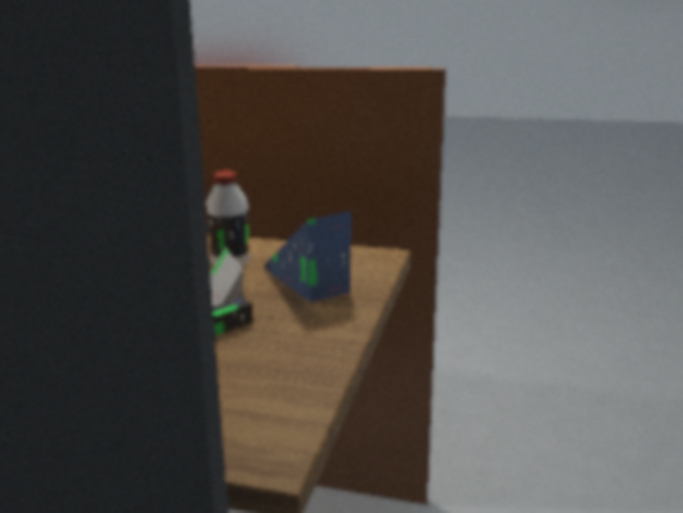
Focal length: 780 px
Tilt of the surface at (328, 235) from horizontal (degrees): 90
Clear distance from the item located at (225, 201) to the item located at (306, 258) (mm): 25
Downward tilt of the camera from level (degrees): 22
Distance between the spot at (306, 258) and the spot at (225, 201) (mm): 169
